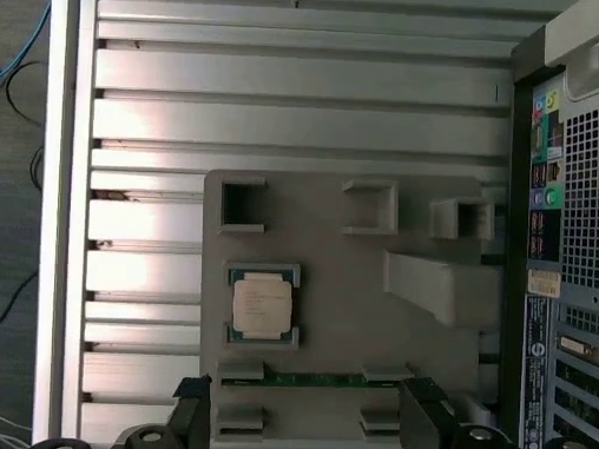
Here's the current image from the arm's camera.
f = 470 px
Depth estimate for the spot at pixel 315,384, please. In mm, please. 351 millimetres.
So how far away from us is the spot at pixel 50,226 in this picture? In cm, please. 35.2 centimetres.
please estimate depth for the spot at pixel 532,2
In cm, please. 38.0 centimetres.
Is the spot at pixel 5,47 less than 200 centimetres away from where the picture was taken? Yes.
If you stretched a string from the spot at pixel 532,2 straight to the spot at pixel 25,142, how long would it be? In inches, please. 46.0 inches.
